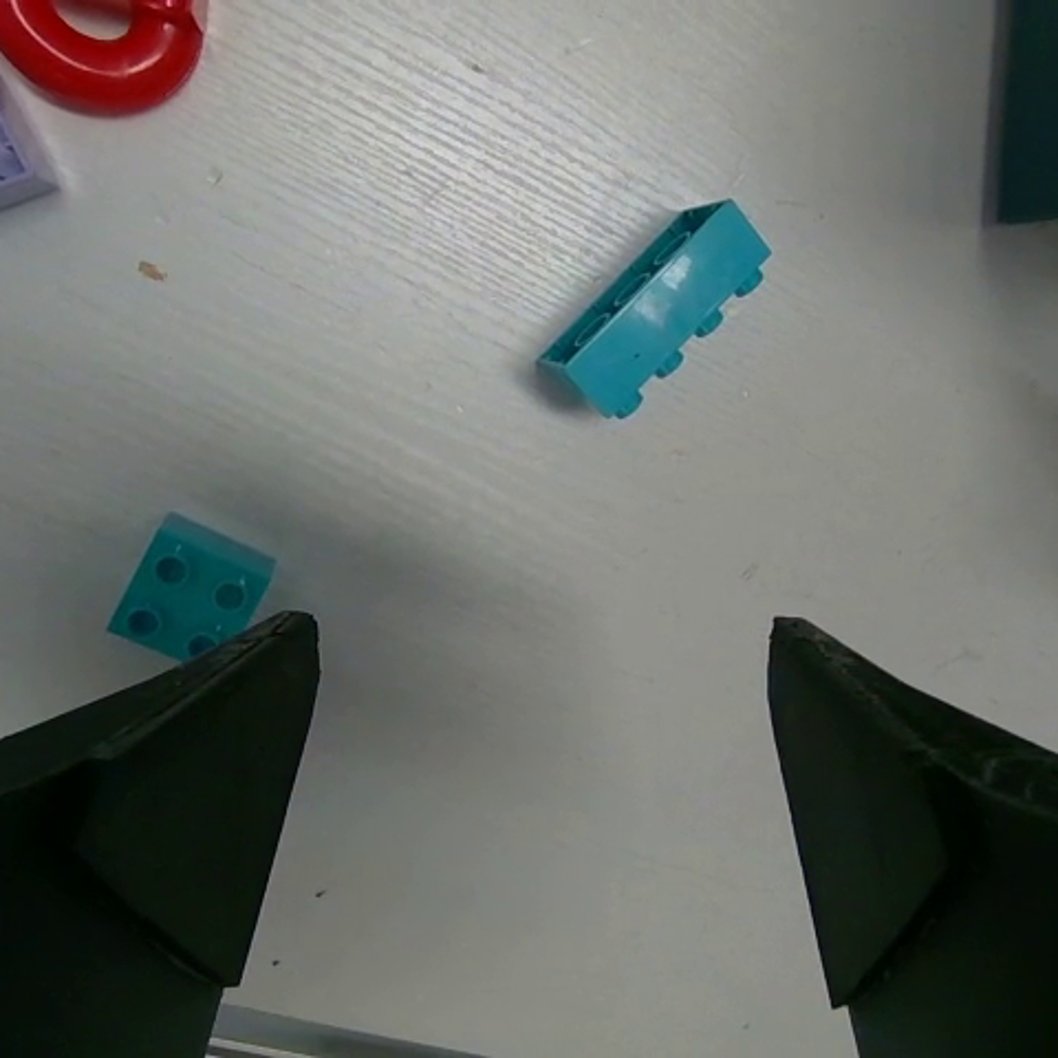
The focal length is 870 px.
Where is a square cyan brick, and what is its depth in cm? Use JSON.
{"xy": [197, 589], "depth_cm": 22.7}
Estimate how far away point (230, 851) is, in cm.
11.2
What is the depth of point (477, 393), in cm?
25.4
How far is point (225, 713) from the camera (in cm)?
11.1
